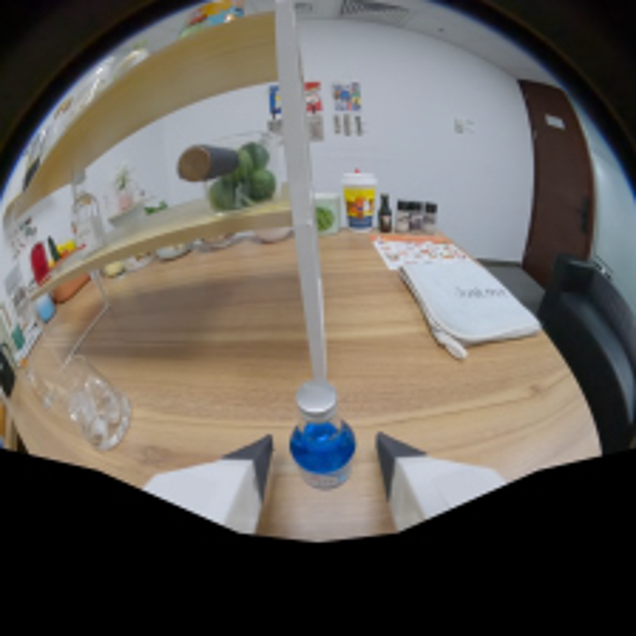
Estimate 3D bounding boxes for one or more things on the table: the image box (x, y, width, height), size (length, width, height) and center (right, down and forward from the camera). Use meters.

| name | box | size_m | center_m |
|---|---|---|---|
| blue liquid bottle | [290, 380, 65, 108] | [0.036, 0.028, 0.100] | [0.003, 0.079, 0.129] |

